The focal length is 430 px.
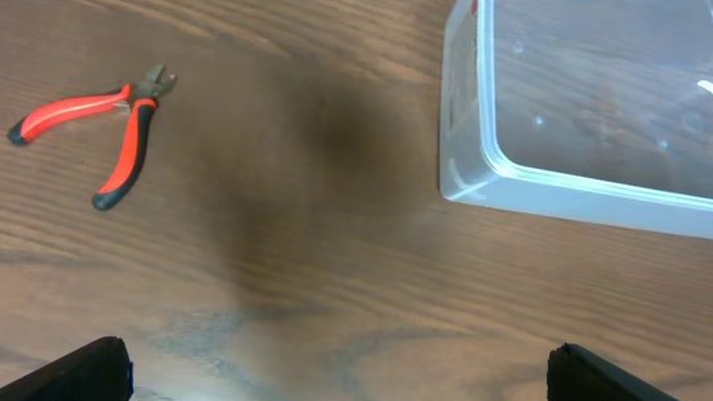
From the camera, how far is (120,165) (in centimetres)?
27.7

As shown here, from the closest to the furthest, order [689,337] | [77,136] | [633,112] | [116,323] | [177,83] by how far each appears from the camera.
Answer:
[116,323], [77,136], [177,83], [689,337], [633,112]

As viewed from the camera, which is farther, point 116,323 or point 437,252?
point 437,252

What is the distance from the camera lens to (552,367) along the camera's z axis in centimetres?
9.6

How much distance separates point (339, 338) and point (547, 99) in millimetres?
262

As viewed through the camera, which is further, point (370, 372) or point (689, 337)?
point (689, 337)

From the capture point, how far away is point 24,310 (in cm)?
24.9

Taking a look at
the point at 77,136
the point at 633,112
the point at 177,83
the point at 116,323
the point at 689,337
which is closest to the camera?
the point at 116,323

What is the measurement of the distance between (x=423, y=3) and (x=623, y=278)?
0.278 metres

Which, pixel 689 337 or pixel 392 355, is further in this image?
pixel 689 337

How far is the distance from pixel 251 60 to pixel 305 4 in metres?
0.068

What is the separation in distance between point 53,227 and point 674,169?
48.3 cm

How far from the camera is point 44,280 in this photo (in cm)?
25.6

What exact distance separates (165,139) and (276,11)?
13.6 centimetres

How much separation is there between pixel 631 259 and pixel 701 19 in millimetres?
266

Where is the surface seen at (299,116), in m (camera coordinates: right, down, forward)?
(-0.043, -0.062, 0.321)

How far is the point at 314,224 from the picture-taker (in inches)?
11.84

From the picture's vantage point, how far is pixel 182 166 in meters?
0.293

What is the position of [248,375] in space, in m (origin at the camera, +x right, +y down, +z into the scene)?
(-0.068, 0.111, 0.266)

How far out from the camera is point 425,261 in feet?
1.018

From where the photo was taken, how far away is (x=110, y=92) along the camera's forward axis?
29.5 cm

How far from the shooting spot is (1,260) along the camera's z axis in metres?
0.254

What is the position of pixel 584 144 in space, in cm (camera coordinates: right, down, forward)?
(19.0, -4.7, 36.5)
